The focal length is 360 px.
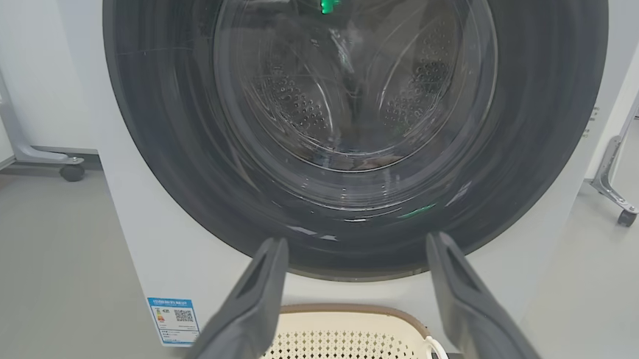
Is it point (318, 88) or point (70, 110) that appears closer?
point (318, 88)

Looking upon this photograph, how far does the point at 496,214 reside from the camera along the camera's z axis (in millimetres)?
393

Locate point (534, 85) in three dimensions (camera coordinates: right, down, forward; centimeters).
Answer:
(21.9, -9.6, 35.5)

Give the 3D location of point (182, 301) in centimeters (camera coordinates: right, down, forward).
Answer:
(-19.5, 17.5, 52.2)

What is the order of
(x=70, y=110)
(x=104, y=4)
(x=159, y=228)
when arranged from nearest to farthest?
(x=104, y=4), (x=159, y=228), (x=70, y=110)

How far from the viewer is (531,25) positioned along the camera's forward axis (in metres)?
0.34

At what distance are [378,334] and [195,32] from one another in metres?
0.45

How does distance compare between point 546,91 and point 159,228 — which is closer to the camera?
point 546,91

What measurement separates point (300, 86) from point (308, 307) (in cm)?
31.0

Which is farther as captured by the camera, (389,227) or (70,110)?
(70,110)

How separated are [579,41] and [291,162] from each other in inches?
12.71

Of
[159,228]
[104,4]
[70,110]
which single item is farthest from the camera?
[70,110]

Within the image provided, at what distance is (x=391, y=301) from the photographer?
1.769 feet

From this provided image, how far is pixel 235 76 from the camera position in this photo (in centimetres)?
40.8

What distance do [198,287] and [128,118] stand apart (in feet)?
0.82

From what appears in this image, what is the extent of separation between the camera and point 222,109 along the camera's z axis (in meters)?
0.42

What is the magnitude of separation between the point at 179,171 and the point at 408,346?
37.6 cm

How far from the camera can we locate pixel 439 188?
1.383 feet

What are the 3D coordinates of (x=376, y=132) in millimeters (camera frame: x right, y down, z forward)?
(71, -58, 442)

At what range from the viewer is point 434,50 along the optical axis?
39.0 cm

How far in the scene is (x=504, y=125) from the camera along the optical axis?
382 mm

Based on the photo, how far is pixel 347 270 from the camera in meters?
0.46

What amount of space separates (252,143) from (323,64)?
12.3 centimetres
